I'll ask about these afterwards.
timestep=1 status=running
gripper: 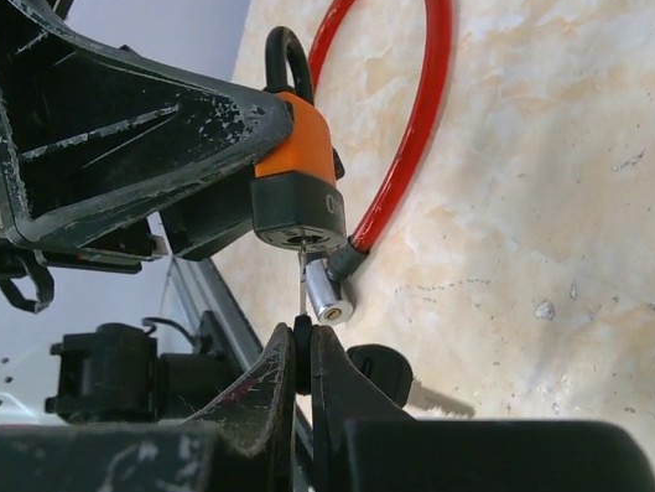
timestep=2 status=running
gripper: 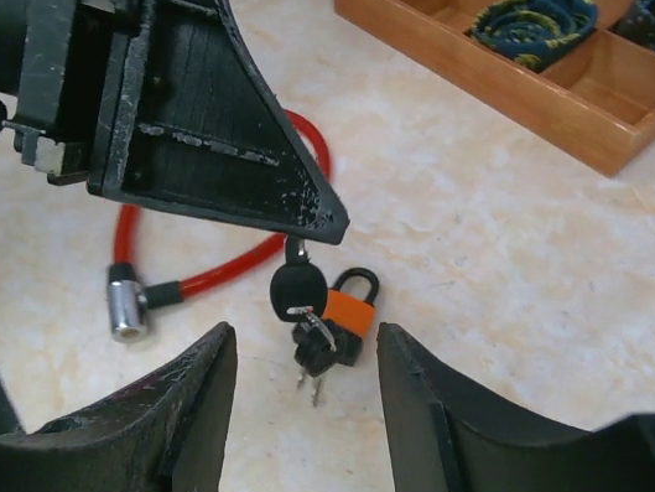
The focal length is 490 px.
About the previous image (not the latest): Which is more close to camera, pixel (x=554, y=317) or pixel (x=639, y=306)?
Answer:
pixel (x=639, y=306)
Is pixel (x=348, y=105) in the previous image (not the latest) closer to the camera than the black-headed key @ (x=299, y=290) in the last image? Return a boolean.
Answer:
false
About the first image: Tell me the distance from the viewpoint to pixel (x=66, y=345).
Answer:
39.7 cm
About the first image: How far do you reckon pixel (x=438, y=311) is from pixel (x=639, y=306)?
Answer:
9.9 cm
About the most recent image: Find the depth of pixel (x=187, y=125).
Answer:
15.8 cm
